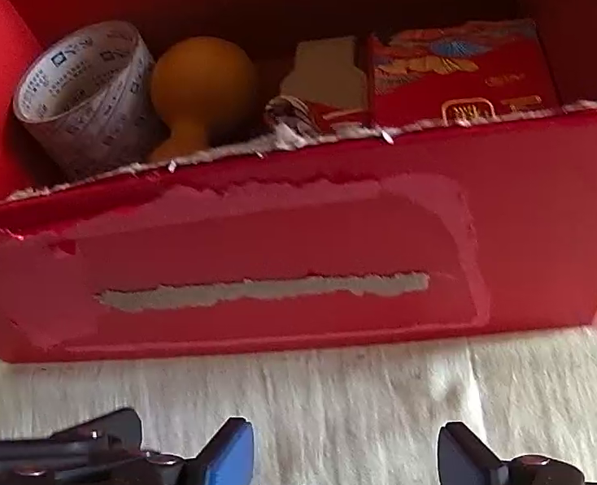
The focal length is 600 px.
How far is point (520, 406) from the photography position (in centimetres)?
21.6

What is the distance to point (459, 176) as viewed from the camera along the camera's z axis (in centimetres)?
14.7

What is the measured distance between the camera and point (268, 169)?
0.15 m

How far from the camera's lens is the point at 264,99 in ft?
1.08

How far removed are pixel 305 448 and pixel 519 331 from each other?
0.320 feet

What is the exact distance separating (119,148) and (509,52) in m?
0.20

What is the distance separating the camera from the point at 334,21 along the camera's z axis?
0.32 metres

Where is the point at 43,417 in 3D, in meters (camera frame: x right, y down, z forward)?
(-0.126, 0.083, 0.270)

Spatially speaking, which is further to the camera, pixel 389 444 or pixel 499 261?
pixel 389 444

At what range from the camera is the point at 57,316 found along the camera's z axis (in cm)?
23.2

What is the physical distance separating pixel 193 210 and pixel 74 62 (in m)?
0.23

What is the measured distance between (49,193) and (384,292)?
0.11 metres

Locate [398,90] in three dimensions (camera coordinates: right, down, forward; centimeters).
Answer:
(4.2, -6.6, 25.6)

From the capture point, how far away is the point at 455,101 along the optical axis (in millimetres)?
245

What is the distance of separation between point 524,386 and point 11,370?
249 millimetres

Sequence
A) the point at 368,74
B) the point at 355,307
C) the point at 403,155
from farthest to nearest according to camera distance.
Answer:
the point at 368,74 > the point at 355,307 > the point at 403,155

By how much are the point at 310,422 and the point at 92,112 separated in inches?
7.20

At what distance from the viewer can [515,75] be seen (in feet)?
0.80

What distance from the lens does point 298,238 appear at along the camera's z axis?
0.17 m

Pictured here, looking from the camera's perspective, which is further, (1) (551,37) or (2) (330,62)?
(2) (330,62)

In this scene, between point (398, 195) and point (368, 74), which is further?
point (368, 74)

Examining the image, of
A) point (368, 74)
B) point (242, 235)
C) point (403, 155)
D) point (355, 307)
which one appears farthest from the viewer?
point (368, 74)

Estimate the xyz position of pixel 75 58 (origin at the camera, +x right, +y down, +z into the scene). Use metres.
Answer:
(-0.136, -0.112, 0.339)
